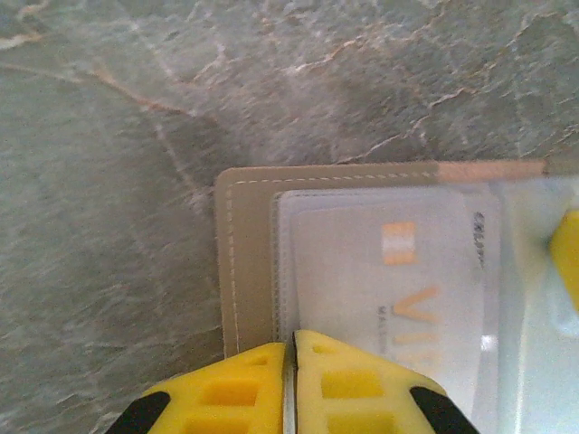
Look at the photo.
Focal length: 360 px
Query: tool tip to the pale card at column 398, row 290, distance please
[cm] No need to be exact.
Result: 3 centimetres
